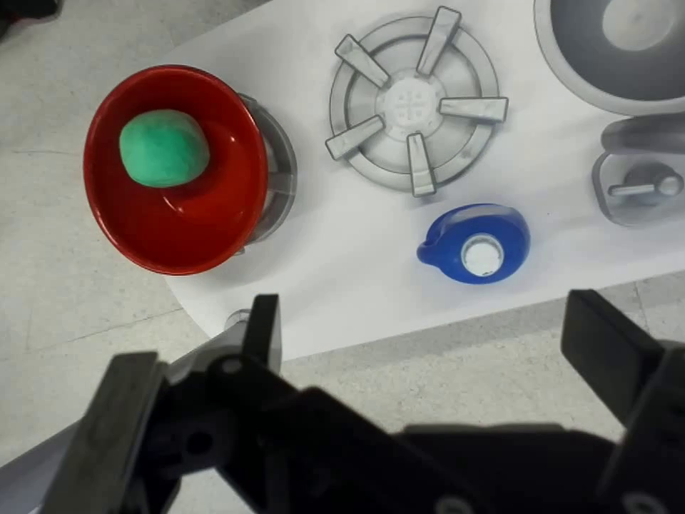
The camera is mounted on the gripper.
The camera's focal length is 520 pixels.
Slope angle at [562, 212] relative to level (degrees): 0
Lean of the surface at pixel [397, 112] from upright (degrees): 86
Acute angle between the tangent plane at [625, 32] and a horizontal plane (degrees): 1
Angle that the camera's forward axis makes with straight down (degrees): 18
